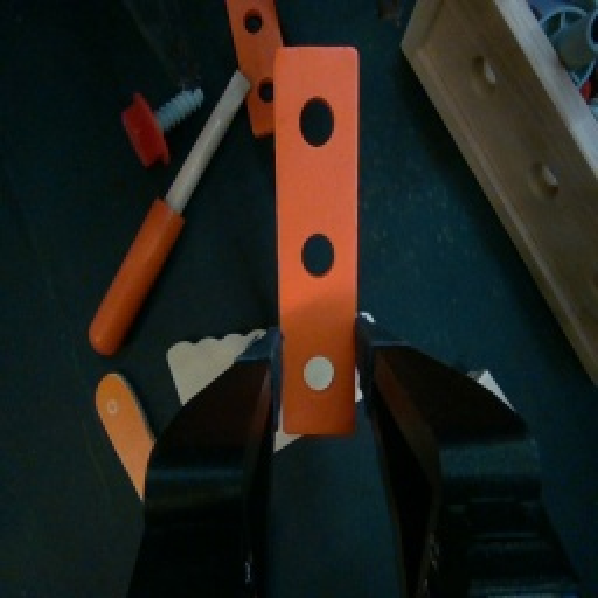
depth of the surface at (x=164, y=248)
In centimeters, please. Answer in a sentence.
From the viewpoint of this photo, the surface at (x=164, y=248) is 21.4 centimeters away.
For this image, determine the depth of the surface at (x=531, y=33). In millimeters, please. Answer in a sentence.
In this image, the depth of the surface at (x=531, y=33) is roughly 159 millimeters.
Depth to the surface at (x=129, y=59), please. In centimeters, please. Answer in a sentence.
The camera sees the surface at (x=129, y=59) at a depth of 23.7 centimeters.
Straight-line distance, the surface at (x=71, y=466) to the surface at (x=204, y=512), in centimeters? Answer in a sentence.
The estimated distance from the surface at (x=204, y=512) to the surface at (x=71, y=466) is 19.3 centimeters.
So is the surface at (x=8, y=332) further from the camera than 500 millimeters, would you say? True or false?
False.
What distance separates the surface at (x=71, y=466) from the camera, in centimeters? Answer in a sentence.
The camera sees the surface at (x=71, y=466) at a depth of 21.7 centimeters.
